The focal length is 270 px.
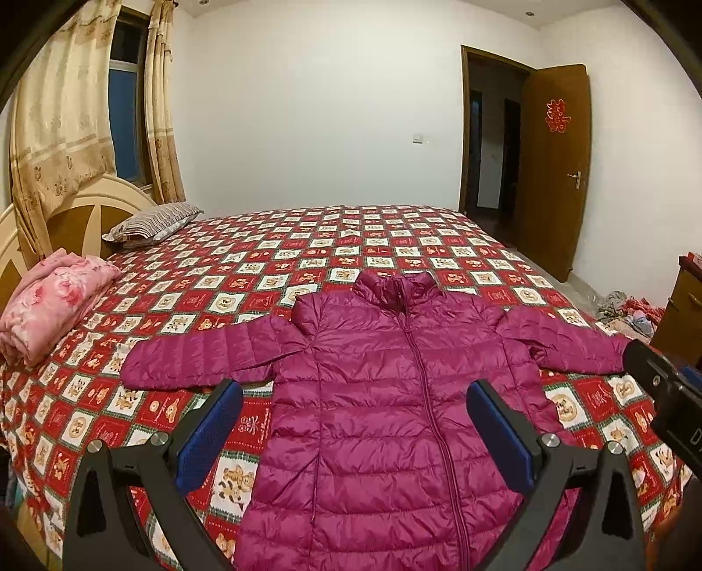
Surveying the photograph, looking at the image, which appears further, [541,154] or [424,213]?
[541,154]

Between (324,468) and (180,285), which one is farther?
(180,285)

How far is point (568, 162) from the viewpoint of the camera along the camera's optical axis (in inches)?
62.23

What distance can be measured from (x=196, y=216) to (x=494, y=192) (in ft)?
12.391

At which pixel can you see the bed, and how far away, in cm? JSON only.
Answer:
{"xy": [307, 245], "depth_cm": 92.7}

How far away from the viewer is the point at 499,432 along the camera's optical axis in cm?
8.1

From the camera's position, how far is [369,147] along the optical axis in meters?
2.006

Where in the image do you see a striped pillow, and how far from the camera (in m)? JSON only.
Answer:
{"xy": [152, 222], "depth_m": 1.095}

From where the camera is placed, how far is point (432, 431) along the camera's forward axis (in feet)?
1.033

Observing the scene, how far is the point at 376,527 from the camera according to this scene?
21.1 cm

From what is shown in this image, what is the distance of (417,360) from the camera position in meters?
0.422

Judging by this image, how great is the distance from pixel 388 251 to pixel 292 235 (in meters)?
0.401

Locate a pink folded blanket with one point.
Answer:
[48,302]

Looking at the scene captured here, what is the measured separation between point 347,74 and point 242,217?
1522mm

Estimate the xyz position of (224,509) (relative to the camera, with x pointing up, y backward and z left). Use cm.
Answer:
(-24.6, -22.5, 15.4)

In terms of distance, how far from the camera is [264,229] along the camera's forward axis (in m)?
1.130

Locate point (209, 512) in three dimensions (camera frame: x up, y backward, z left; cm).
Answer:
(-25.2, -21.7, 17.4)

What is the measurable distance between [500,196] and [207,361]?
4235 mm

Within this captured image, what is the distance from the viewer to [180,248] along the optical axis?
3.307 ft

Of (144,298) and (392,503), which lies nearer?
(392,503)

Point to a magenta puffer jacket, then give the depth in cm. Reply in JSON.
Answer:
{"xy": [395, 396], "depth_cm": 36.2}
